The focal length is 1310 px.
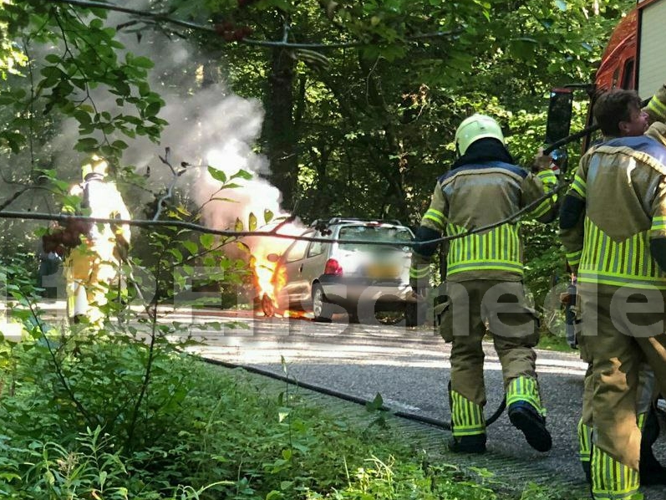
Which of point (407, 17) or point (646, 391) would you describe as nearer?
point (407, 17)

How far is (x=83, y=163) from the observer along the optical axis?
3.92 m

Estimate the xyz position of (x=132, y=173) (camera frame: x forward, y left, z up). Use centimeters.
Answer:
(443, 67, 26)

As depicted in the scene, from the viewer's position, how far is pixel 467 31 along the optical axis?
3.34 meters

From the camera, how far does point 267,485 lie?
6.07 meters

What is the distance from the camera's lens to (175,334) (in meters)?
6.77

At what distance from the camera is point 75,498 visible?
560 centimetres

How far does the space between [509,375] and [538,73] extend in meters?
2.75

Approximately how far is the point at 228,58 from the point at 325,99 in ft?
79.6

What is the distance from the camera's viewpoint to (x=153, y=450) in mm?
6229

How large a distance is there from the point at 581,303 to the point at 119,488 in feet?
7.44

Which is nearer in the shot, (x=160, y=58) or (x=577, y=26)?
(x=160, y=58)

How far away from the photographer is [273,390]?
9536mm

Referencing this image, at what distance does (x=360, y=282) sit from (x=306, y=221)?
59.5 feet

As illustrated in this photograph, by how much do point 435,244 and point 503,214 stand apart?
4.44 metres

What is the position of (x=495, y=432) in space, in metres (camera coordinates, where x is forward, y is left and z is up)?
(8.39, -1.05, -1.18)

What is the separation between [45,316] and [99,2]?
12.8ft

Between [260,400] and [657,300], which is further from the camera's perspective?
[260,400]

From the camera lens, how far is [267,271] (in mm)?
6134

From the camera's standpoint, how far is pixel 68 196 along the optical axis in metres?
3.86

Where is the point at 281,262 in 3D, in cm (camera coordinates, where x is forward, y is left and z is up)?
(480, 19, -4)

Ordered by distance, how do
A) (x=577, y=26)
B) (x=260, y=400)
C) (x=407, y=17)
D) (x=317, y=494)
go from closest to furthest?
(x=407, y=17) → (x=577, y=26) → (x=317, y=494) → (x=260, y=400)

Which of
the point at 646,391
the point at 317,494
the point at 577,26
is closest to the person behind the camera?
the point at 577,26
